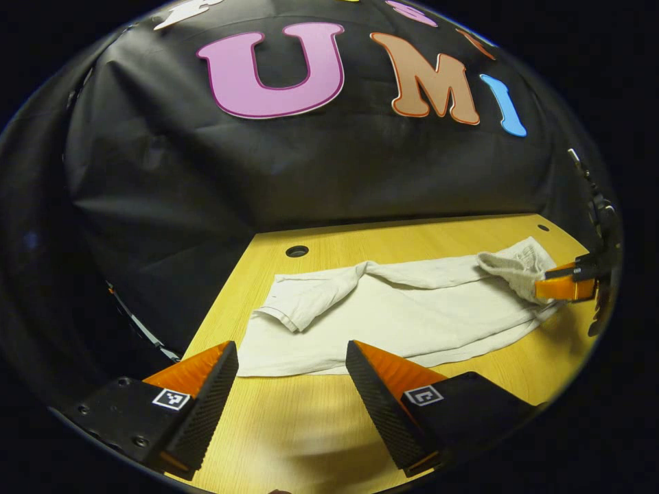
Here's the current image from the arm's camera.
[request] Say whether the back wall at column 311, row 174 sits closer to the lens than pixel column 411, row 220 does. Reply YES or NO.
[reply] YES
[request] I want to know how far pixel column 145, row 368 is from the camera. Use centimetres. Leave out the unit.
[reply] 38.1
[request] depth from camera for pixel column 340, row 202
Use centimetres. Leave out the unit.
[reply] 52.6
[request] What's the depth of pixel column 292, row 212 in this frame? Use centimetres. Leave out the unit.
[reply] 53.3
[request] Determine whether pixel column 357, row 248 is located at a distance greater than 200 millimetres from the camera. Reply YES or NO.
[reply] YES
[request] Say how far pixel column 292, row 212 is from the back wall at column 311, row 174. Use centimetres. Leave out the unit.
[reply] 12.3
